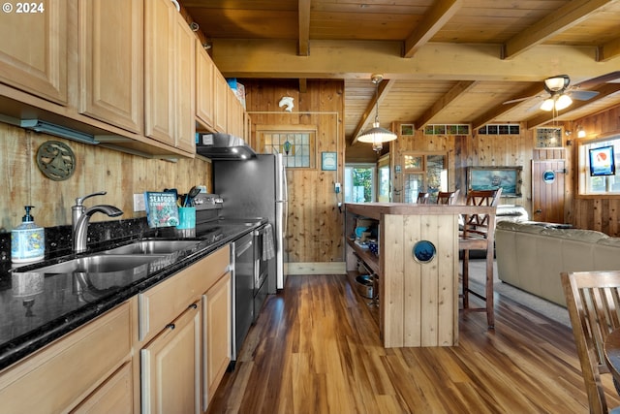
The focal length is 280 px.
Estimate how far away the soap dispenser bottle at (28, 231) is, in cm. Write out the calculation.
Edges: (28, 205), (27, 263)
Physical span ≈ 21.6 cm
Span in pixels = √((28 − 27)² + (263 − 205)²) = 58 px
Depth = focal length × physical span / span in pixels = 280 × 21.6 / 58 = 104.3 cm
